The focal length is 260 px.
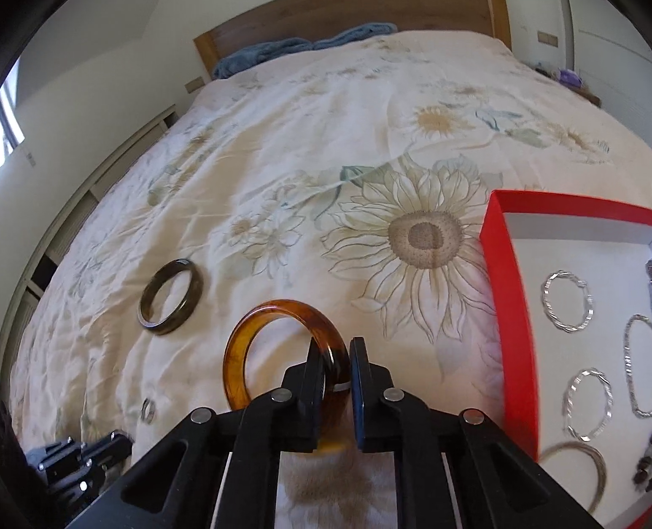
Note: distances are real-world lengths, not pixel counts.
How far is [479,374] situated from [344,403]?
0.068m

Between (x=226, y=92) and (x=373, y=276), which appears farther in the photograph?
(x=226, y=92)

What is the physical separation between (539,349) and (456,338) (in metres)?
0.049

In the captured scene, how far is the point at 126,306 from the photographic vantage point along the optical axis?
0.203 meters

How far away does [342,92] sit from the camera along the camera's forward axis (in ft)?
1.393

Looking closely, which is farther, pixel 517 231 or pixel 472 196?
pixel 472 196

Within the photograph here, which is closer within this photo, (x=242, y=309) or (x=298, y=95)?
(x=242, y=309)

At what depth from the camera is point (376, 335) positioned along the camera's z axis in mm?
132

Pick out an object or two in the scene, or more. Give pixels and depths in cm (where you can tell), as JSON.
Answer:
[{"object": "amber bangle", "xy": [246, 344]}, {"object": "red box", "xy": [512, 310], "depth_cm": 8.9}, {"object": "chain", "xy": [644, 370]}, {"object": "small clear ring", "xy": [149, 410]}, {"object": "dark olive-brown bangle", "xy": [173, 295]}]

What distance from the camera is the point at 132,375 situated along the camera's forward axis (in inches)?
6.53

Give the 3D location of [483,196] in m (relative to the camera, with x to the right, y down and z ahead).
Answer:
(0.116, -0.053, 0.164)

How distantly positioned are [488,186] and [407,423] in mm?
184

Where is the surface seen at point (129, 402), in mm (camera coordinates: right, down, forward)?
(-169, 112, 150)

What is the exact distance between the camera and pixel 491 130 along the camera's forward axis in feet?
0.749

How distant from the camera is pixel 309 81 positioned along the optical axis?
57.6 centimetres

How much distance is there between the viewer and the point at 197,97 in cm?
105.2

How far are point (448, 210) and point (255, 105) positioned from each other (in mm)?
614

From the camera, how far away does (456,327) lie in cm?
12.2
